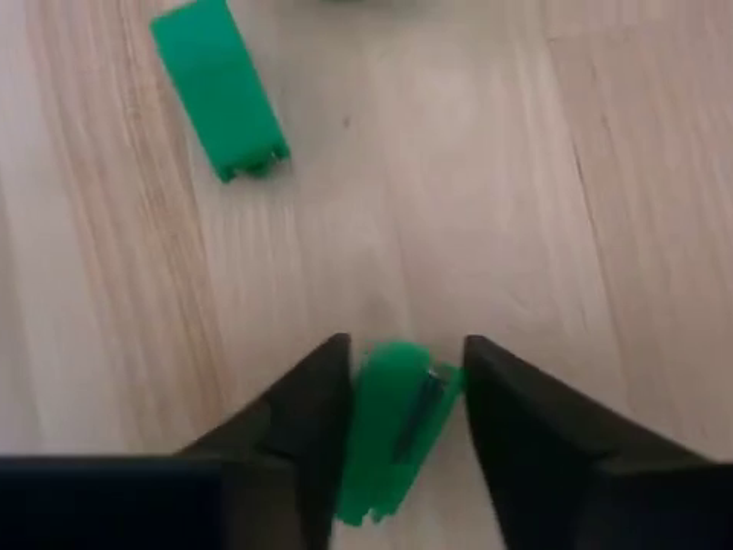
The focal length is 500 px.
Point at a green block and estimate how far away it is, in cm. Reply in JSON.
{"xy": [203, 52], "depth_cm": 10.5}
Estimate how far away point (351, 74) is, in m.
0.124
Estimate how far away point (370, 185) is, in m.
0.123
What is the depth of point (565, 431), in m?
0.064
